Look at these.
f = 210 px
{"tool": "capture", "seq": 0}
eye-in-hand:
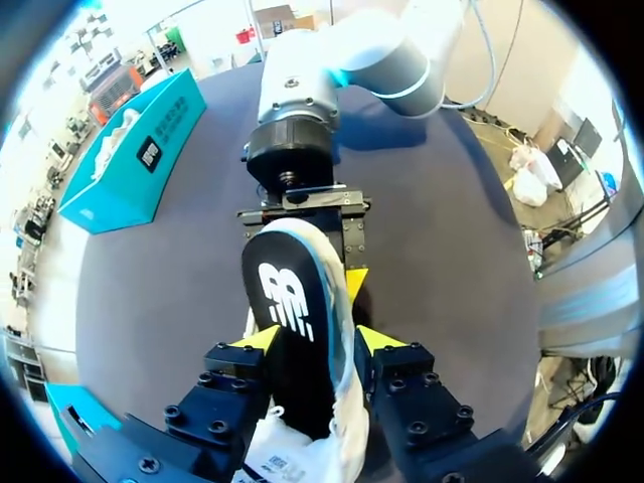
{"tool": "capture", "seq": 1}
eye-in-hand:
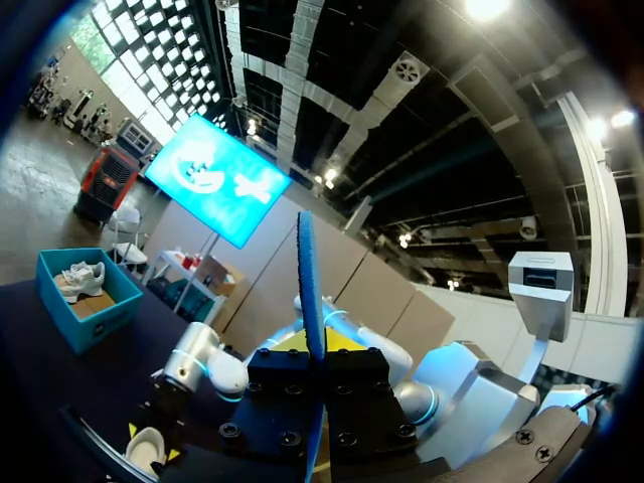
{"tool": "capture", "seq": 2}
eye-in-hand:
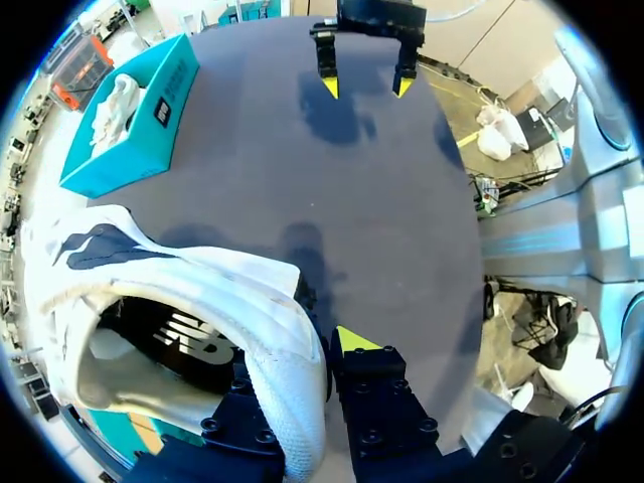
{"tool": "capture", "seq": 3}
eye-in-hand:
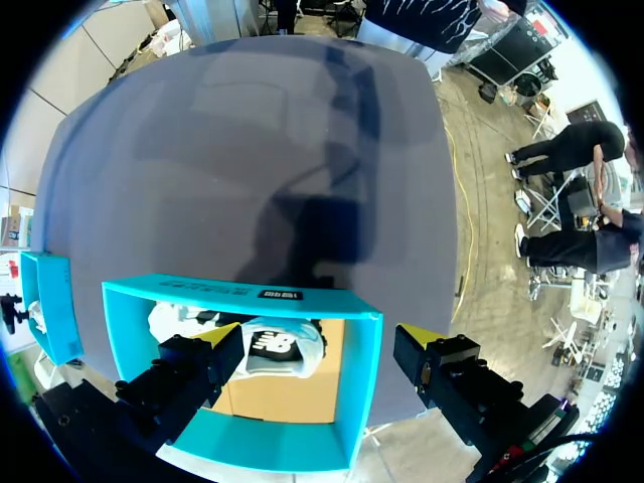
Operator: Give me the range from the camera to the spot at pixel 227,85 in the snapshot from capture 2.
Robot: That's 0.360 metres.
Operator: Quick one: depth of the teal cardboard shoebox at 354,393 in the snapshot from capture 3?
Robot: Around 0.249 metres.
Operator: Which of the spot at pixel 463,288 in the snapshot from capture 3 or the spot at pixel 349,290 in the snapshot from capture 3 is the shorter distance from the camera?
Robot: The spot at pixel 349,290 in the snapshot from capture 3 is nearer.
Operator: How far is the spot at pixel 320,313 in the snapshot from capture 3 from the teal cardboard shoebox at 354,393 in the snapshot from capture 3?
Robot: It's about 0.159 metres.
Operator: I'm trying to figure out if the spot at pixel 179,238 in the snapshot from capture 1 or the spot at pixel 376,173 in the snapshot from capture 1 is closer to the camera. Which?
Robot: It looks like the spot at pixel 179,238 in the snapshot from capture 1 is nearer.
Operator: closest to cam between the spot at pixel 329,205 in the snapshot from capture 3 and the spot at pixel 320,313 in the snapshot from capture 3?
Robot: The spot at pixel 320,313 in the snapshot from capture 3 is the nearer one.
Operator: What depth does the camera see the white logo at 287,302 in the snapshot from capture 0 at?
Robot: Close to 0.127 metres.
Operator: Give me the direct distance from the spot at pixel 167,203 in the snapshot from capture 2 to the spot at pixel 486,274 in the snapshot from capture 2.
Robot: Somewhere around 1.051 metres.
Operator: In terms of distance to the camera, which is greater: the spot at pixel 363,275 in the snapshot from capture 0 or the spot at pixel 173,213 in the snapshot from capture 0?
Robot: The spot at pixel 173,213 in the snapshot from capture 0 is further.
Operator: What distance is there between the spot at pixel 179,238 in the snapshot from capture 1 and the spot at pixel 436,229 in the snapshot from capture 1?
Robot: Approximately 6.801 metres.
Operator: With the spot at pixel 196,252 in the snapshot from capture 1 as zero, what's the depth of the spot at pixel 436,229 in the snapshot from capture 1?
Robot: 4.033 metres farther.
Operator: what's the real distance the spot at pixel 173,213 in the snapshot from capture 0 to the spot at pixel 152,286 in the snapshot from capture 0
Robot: Around 0.125 metres.
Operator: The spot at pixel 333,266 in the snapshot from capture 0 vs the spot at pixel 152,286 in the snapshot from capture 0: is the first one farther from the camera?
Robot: No
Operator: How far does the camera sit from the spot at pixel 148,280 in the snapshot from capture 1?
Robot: 1.552 metres or so.
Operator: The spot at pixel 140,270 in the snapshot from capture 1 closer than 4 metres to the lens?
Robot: Yes
